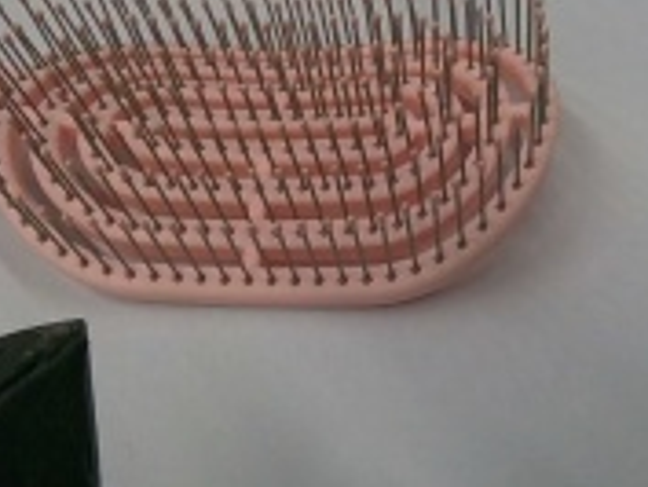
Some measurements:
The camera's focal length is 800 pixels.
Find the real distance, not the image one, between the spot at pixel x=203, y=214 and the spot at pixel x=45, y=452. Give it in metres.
0.096 metres
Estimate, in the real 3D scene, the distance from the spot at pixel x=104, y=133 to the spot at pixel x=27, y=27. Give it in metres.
0.069 metres
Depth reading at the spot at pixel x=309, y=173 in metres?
0.162 metres
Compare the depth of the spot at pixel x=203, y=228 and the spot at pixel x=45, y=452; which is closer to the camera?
the spot at pixel x=45, y=452
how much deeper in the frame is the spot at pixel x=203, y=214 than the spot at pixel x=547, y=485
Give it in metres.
0.034 metres
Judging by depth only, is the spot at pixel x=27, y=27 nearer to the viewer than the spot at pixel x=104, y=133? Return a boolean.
false
